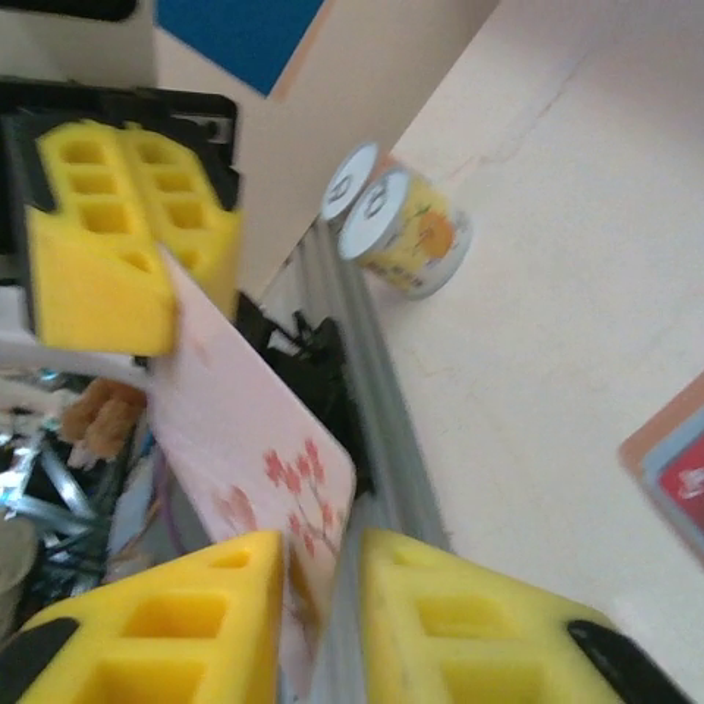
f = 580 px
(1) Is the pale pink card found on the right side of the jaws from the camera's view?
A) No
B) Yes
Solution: A
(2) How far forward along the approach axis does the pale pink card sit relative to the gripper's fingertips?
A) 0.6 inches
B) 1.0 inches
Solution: A
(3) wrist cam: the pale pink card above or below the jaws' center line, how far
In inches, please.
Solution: Up by 0.3 inches.
